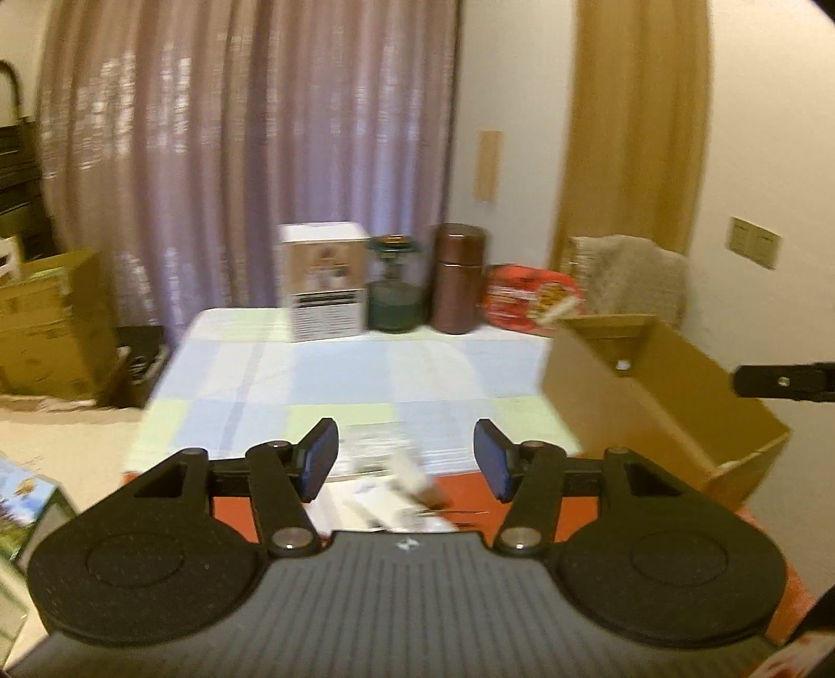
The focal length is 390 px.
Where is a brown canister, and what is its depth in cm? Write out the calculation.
Position in the image: (459, 243)
Edge pixels: (452, 334), (462, 224)
Apparent size = sqrt((462 - 452)^2 + (334 - 224)^2) = 110 px
Physical size ≈ 20.7 cm
Depth = focal length * physical size / apparent size = 390 * 20.7 / 110 = 73.4 cm
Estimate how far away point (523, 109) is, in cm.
86.9
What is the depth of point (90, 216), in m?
1.206
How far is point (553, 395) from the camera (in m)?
0.549
